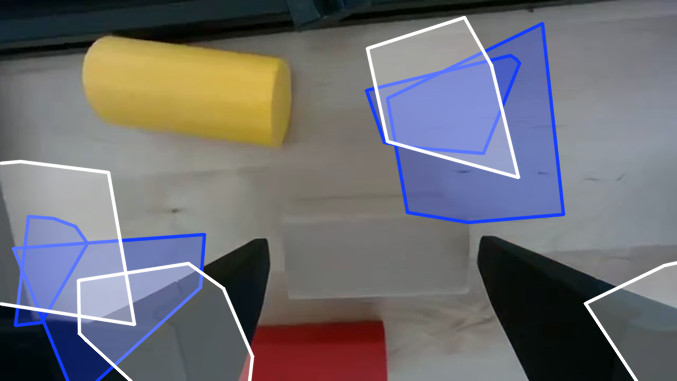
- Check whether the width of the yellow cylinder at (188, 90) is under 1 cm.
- nope
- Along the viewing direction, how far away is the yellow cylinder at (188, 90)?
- around 10.9 cm
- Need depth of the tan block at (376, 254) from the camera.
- around 12.0 cm
